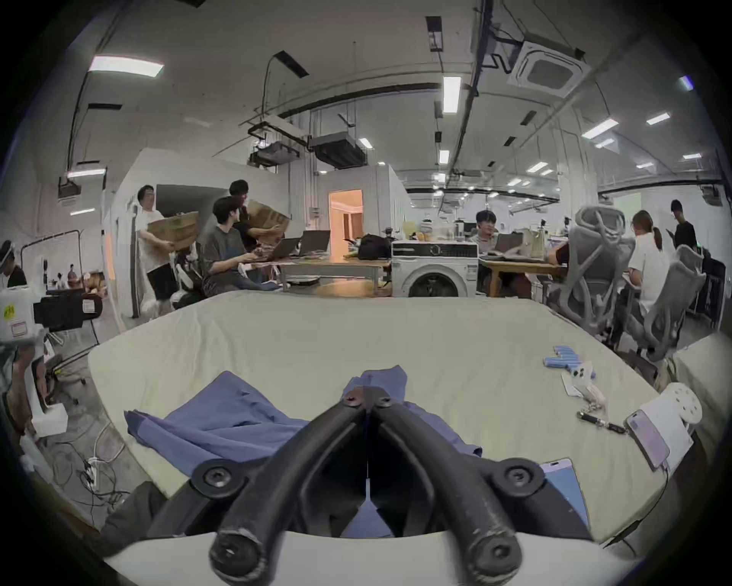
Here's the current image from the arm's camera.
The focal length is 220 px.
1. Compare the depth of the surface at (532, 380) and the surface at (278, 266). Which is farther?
surface at (278, 266)
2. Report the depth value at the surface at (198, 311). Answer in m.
0.931
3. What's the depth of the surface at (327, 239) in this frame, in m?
1.854
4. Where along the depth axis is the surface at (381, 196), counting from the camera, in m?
6.041
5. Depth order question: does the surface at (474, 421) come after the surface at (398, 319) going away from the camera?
no
